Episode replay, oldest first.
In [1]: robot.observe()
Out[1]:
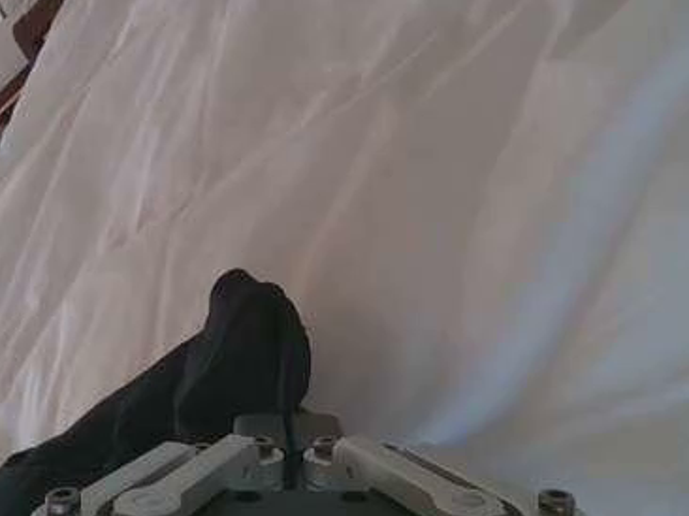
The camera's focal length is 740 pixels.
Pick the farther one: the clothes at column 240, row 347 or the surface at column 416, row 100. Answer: The surface at column 416, row 100
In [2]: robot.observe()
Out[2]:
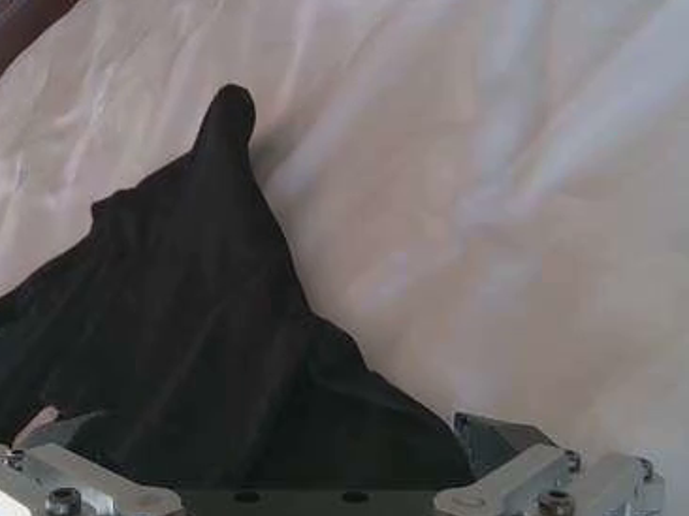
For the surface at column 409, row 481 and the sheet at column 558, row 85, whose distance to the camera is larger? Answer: The sheet at column 558, row 85
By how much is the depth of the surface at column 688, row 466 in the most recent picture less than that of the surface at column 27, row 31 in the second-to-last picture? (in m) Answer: 1.409 metres
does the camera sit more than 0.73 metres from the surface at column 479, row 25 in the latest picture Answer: No
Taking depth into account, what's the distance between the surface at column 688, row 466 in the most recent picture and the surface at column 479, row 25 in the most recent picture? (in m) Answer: ~0.241 metres
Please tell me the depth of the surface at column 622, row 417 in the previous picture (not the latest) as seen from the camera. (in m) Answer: ~0.197 metres
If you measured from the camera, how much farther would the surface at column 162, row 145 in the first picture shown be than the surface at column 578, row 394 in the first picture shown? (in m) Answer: ~0.284 metres
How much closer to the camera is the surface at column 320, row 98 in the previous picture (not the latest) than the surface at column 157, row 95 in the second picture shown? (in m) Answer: 0.232 metres
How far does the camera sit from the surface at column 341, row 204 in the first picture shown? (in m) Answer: ~0.316 metres
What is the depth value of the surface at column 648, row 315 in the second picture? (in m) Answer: ~0.219 metres
